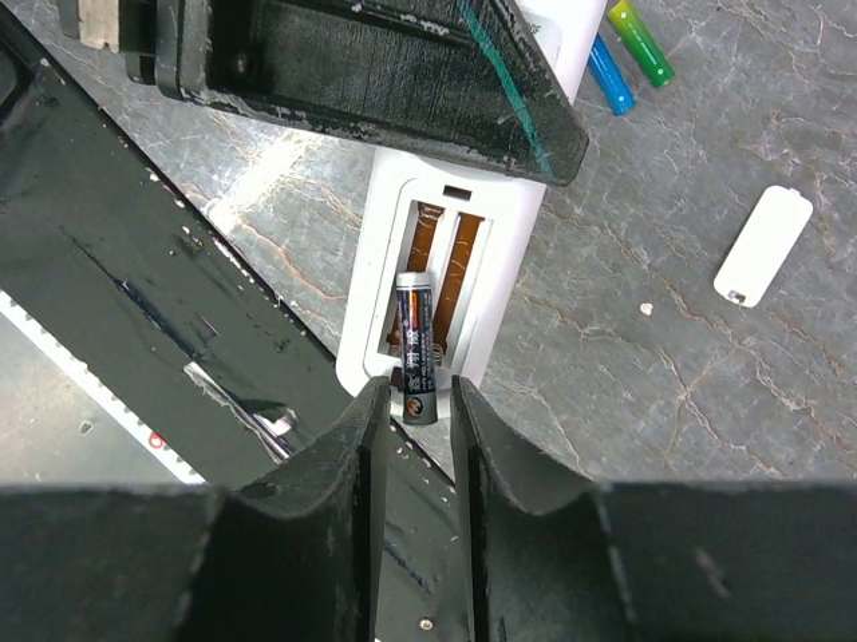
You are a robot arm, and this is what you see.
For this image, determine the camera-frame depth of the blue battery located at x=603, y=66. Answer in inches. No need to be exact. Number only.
10
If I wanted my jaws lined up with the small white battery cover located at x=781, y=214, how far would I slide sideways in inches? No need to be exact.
right 7
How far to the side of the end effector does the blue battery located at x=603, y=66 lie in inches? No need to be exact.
right 3
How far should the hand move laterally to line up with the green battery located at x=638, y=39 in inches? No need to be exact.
right 4
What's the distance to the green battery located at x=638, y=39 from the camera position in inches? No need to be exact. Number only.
9
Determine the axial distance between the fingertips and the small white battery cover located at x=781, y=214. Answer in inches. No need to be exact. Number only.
5
